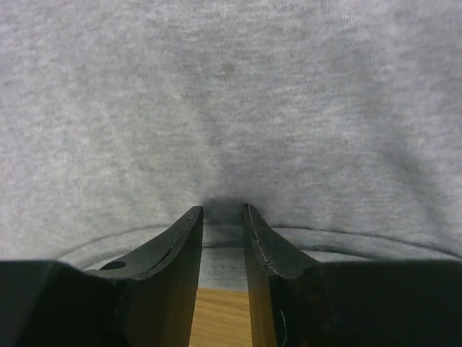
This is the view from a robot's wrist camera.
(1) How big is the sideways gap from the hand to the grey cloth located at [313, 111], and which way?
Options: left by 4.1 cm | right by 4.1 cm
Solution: right by 4.1 cm
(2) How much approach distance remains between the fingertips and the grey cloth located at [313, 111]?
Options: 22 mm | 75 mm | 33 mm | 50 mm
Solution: 22 mm
